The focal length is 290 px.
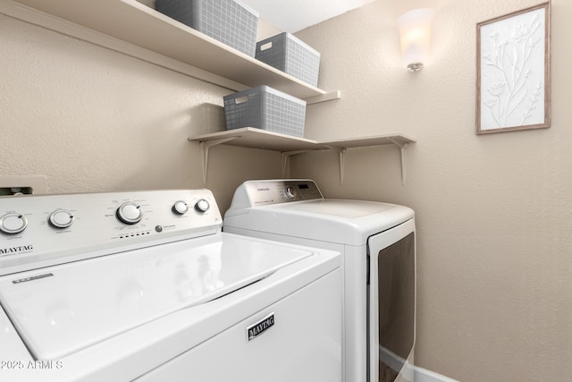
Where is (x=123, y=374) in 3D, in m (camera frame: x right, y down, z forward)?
(-0.24, 0.27, 0.42)

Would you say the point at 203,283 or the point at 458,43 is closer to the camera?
the point at 203,283

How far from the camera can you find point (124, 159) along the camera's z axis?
1283 mm

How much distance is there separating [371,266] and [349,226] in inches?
6.8

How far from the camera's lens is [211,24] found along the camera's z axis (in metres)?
1.29

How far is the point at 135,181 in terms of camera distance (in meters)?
1.32

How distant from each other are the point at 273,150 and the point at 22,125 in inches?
55.4

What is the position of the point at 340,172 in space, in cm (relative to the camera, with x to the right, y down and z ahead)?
(38, -13, 204)

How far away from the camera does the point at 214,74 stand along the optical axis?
1.66 meters

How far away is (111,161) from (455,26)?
187 centimetres

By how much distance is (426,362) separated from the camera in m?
1.71

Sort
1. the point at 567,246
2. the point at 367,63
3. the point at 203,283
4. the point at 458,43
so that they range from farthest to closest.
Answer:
the point at 367,63
the point at 458,43
the point at 567,246
the point at 203,283

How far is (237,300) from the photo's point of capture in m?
0.61

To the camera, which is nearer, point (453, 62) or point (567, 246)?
point (567, 246)

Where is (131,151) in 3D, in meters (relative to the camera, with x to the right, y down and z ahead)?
(-0.69, -0.18, 1.31)

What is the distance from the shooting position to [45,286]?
68 cm

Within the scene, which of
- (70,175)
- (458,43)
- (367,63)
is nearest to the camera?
(70,175)

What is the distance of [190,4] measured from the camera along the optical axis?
124 cm

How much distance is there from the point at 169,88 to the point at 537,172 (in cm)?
184

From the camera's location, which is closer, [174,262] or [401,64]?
[174,262]

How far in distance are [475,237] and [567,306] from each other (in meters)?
0.46

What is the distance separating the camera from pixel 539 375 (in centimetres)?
142

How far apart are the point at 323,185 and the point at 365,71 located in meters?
0.81
